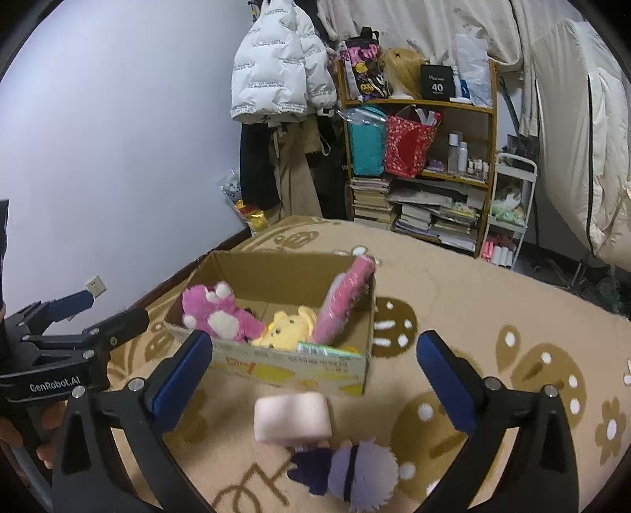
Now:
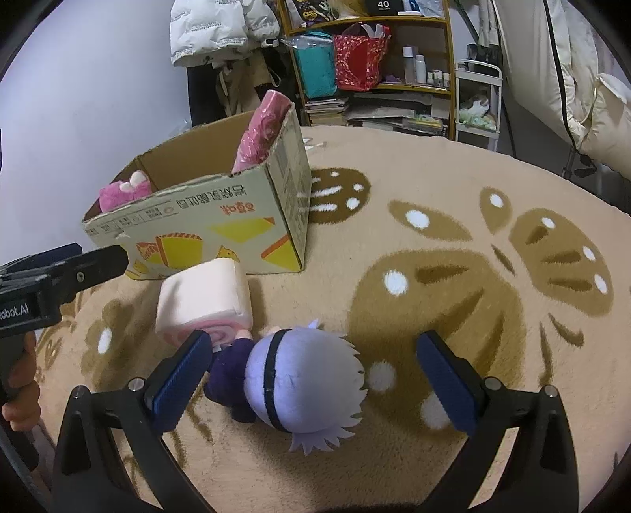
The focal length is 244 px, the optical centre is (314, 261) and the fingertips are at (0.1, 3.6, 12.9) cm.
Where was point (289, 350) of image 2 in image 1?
[362, 462]
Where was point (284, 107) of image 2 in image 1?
[371, 271]
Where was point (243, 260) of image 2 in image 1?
[323, 389]
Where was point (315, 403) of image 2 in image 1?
[374, 490]
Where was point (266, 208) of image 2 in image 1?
[356, 372]
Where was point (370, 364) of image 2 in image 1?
[401, 462]
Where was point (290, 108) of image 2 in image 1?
[374, 271]
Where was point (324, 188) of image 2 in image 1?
[381, 320]
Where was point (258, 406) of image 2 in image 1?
[336, 490]
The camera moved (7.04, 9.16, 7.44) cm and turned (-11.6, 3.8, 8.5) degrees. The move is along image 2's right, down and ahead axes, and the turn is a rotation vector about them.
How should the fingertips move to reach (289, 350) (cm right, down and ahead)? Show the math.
Same point in image 1: (362, 462)
Lens distortion: too large to triangulate
Depth ≈ 12.7 cm
Right of the camera ≈ -1.4 cm
Down from the camera ≈ 4.9 cm
From the fingertips = (right, down, depth) - fingertips = (-1.4, 4.9, 12.7) - (0.1, 3.6, 12.9) = (-1.5, 1.3, -0.2) cm
Between the fingers? maybe
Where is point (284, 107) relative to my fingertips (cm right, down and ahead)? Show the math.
Same point in image 1: (371, 271)
Lens distortion: too large to triangulate
Depth ≈ 19.1 cm
Right of the camera ≈ -2.7 cm
Down from the camera ≈ -14.2 cm
From the fingertips = (right, down, depth) - fingertips = (-2.7, -14.2, 19.1) - (0.1, 3.6, 12.9) = (-2.8, -17.8, 6.2) cm
Between the fingers? no
